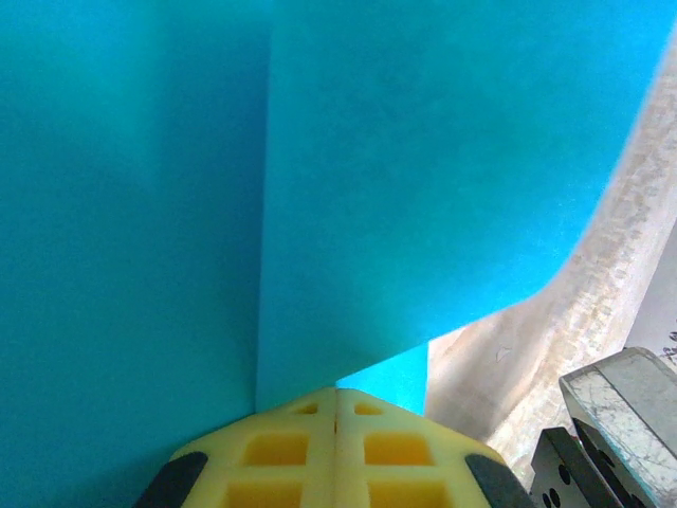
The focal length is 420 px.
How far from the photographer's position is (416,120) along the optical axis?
0.08 m

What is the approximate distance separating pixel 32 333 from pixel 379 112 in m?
0.06

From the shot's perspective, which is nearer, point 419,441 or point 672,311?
point 419,441

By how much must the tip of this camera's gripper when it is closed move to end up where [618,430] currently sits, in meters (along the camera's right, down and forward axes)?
(0.065, 0.005, 0.001)

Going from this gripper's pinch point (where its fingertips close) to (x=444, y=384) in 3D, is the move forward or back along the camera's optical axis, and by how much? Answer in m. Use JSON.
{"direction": "forward", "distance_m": 0.047}

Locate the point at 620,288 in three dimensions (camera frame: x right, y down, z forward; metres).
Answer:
(0.243, 0.026, 0.346)

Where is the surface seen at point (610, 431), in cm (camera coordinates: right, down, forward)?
(6.5, 4.0, 9.5)

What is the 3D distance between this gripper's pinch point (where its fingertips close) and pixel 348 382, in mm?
7

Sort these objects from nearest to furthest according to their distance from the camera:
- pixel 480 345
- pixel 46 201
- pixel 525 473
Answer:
1. pixel 46 201
2. pixel 480 345
3. pixel 525 473

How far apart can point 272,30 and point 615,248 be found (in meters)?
0.29

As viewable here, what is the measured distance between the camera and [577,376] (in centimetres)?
10.8

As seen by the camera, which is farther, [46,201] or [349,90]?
[349,90]

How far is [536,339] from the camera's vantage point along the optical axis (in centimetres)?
20.5

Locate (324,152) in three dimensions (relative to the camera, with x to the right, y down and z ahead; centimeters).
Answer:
(-0.1, -1.7, 6.8)

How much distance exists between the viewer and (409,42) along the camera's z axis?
0.07 m

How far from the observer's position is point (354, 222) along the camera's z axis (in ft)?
0.25

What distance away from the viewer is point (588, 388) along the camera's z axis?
103 mm

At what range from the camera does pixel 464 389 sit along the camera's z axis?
0.512ft

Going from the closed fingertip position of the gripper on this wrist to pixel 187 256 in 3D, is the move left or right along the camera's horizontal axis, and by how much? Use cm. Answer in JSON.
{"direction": "left", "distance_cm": 2.1}

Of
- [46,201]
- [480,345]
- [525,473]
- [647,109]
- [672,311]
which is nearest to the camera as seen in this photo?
[46,201]

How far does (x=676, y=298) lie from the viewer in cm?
52.7

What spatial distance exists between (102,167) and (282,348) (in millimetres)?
42

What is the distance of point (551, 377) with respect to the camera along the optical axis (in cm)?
26.6

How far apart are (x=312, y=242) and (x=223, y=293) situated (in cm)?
1.7

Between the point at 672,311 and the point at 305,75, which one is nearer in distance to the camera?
the point at 305,75

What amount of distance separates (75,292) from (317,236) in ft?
0.12

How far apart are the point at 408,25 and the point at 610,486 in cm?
16.1
